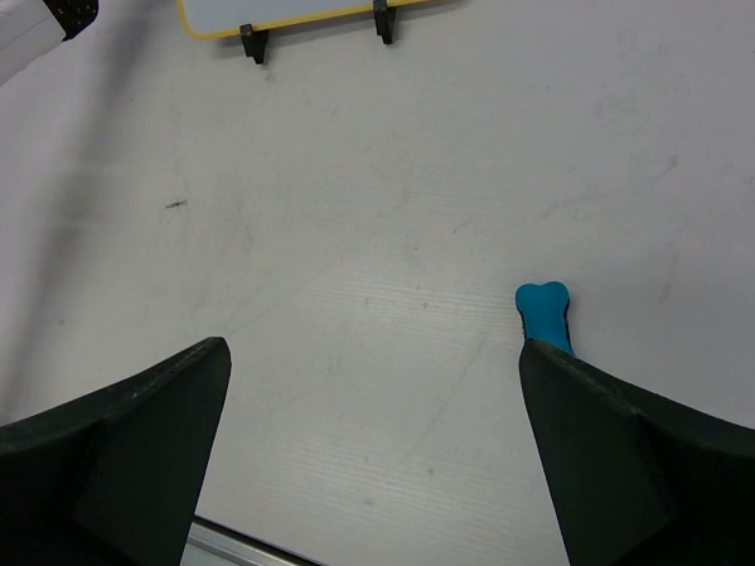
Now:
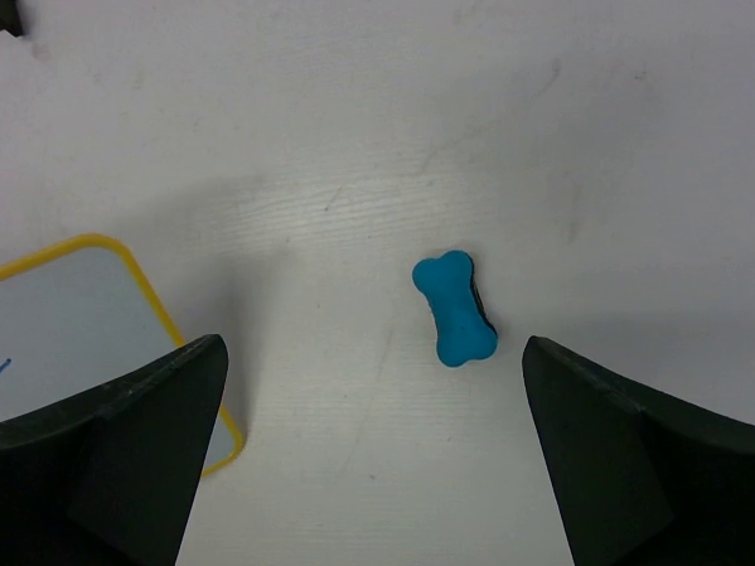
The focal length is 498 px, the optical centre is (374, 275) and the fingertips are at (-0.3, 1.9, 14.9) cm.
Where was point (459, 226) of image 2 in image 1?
[564, 266]
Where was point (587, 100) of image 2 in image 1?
[697, 190]
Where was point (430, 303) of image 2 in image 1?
[524, 322]
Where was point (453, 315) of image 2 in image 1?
[543, 333]
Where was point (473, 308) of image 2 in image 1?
[562, 332]
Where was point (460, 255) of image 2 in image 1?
[559, 286]
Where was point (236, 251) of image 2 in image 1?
[370, 249]
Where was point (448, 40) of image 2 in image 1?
[586, 125]
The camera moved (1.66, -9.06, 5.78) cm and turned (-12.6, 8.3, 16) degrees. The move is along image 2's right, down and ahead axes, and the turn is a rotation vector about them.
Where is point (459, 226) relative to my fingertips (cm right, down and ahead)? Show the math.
In image 1: (564, 266)
Lens distortion: small
With the camera's turn undone = (564, 266) rotated by (12.6, -8.3, -16) degrees = (467, 116)
Disparity in y = 116 - 226 = -110 px
Pixels from centre = 116 - 275 = -159 px
Depth = (focal length * move down - pixels from centre * move ahead) / disparity = (498 * (-9.06) - (-159) * 5.78) / (-110) = (-4511.88 - (-919.02)) / (-110) = -3592.86 / (-110) = 32.7 cm
Right of the camera = (x - centre x) * depth / focal length = (459 - 374) * 32.7 / 498 = 5.6 cm
Down from the camera = (y - centre y) * depth / focal length = (226 - 275) * 32.7 / 498 = -3.2 cm
Offset = (right, down, depth) - fingertips = (5.6, -3.2, 32.7) - (-0.3, 1.9, 14.9) = (5.9, -5.1, 17.8) cm
Would closing now pinch that exact spot? no
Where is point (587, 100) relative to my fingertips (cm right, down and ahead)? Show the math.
In image 1: (697, 190)
Lens distortion: small
With the camera's turn undone = (697, 190) rotated by (12.6, -8.3, -16) degrees = (574, 5)
Disparity in y = 5 - 100 = -95 px
Pixels from centre = 5 - 275 = -270 px
Depth = (focal length * move down - pixels from centre * move ahead) / disparity = (498 * (-9.06) - (-270) * 5.78) / (-95) = (-4511.88 - (-1560.6)) / (-95) = -2951.28 / (-95) = 31.1 cm
Right of the camera ~ 13.5 cm
Down from the camera ~ -11.1 cm
Offset = (right, down, depth) - fingertips = (13.5, -11.1, 31.1) - (-0.3, 1.9, 14.9) = (13.8, -13.0, 16.2) cm
Would closing now pinch that exact spot? no
